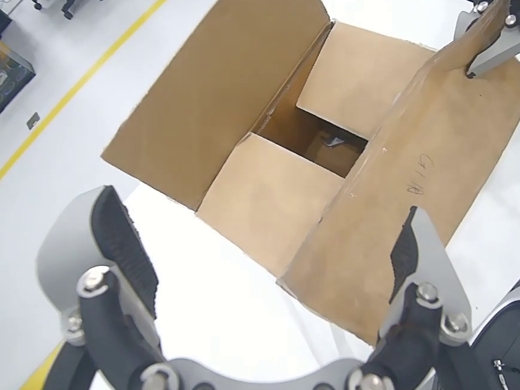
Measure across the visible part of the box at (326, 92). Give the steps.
Physical size ~ 30.3 cm
Endpoints: (210, 9), (473, 199)
Apparent size = sqrt((473 - 210)**2 + (199 - 9)**2) = 324 px
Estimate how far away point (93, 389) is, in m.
0.497
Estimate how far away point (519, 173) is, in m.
0.390
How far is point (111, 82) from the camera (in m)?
1.846
